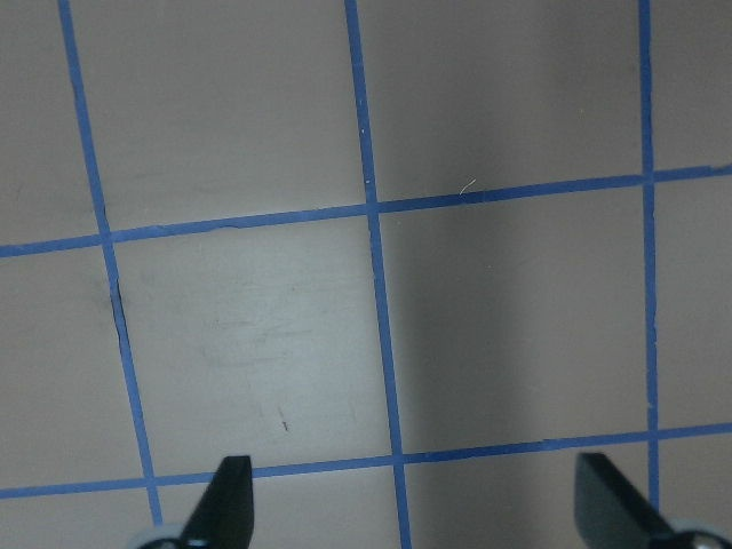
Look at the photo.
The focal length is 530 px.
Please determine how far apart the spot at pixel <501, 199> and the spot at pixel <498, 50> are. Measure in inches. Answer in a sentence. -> The vector from the spot at pixel <501, 199> to the spot at pixel <498, 50> has a length of 4.9 in.
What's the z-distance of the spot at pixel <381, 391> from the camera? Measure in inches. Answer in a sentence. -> Measured from the camera, the spot at pixel <381, 391> is 19.5 in away.
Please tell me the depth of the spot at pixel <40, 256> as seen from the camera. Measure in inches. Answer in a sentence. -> The distance between the camera and the spot at pixel <40, 256> comes out to 18.9 in.
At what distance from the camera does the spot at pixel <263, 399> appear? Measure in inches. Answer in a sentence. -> From the look of it, the spot at pixel <263, 399> is 19.6 in from the camera.
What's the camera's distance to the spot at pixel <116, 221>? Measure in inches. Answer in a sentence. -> In this image, the depth of the spot at pixel <116, 221> is roughly 18.7 in.
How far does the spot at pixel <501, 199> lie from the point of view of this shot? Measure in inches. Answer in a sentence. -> Relative to the camera, the spot at pixel <501, 199> sits at a depth of 18.3 in.
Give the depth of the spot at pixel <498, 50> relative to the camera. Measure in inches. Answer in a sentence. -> The camera is separated from the spot at pixel <498, 50> by 17.6 in.
